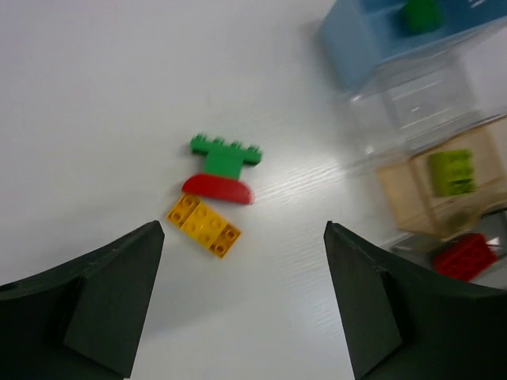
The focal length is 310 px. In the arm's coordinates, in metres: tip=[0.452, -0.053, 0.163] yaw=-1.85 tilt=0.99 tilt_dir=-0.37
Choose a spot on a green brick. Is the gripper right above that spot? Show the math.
Green brick: at (451, 168)
Where the gripper would land: (228, 226)
Offset right in the picture ≈ 0.230 m
Offset up in the picture ≈ 0.058 m
Picture right, in the arm's axes = (cos(yaw), sin(yaw)) = (cos(-1.85), sin(-1.85)) = (-0.276, -0.961)
Picture up, in the arm's axes = (-sin(yaw), cos(yaw)) = (0.961, -0.276)
Move = offset right * picture right + offset up * picture up = 0.230 * (-0.276, -0.961) + 0.058 * (0.961, -0.276) = (-0.008, -0.237) m
Target = tip + move = (0.452, -0.053) + (-0.008, -0.237) = (0.444, -0.290) m
Length of the move = sqrt((-0.008)^2 + (-0.237)^2) = 0.237 m
Lined up (within 0.02 m)? 0.237 >= 0.02, so no
